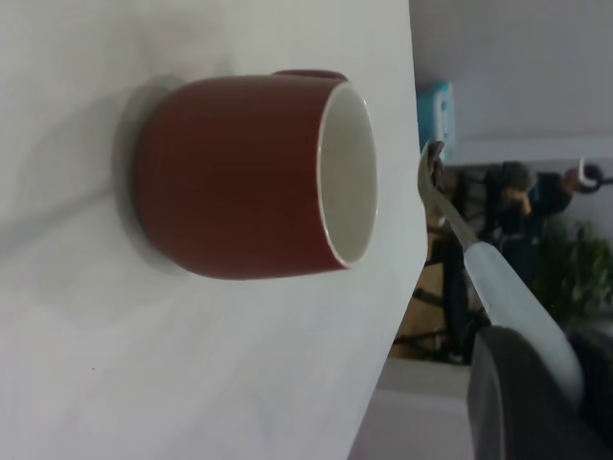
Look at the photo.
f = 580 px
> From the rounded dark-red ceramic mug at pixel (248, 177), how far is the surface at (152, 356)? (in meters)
0.101 m
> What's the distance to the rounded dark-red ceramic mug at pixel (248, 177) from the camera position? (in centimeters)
22.2 cm
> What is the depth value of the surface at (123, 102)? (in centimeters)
24.7 cm
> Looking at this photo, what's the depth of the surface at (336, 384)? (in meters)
0.491 m
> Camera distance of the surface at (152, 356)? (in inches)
10.5 in
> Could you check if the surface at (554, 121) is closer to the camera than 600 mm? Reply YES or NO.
NO
